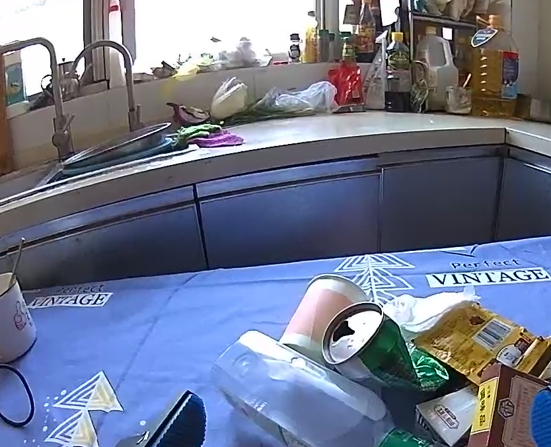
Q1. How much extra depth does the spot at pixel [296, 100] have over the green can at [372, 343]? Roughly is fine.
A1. 0.90 metres

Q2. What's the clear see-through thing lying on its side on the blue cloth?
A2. It's an empty plastic bottle.

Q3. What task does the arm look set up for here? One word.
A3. Cleanup

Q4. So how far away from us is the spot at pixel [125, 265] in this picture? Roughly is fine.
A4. 0.72 metres

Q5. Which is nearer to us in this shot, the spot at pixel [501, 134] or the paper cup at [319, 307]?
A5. the paper cup at [319, 307]

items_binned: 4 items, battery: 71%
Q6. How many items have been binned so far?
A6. 4 items have been binned so far.

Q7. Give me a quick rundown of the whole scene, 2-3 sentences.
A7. A table with a blue printed cloth has a pile of used packaging on it, including a clear plastic bottle, an open can, a cup and some small boxes. A light-coloured mug sits at the left edge. Behind the table is a kitchen counter with a sink, faucets, bottles and bags under bright windows.

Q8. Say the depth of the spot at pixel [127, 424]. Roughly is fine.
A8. 0.33 metres

